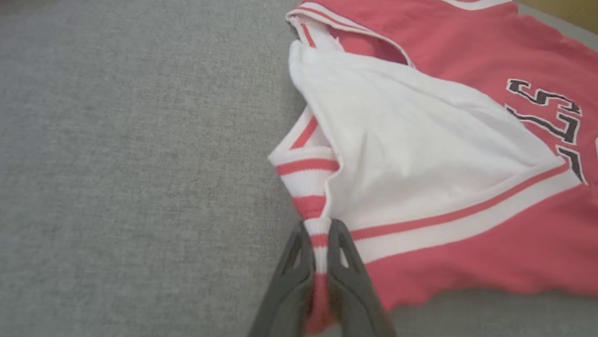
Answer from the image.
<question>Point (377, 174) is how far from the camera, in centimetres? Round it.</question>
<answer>12</answer>
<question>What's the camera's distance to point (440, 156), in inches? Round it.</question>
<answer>6</answer>
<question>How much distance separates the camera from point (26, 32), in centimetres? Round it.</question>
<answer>16</answer>
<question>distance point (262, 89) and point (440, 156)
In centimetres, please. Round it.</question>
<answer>10</answer>
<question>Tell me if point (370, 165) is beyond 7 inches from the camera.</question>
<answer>nope</answer>
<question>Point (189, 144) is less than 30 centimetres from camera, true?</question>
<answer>yep</answer>
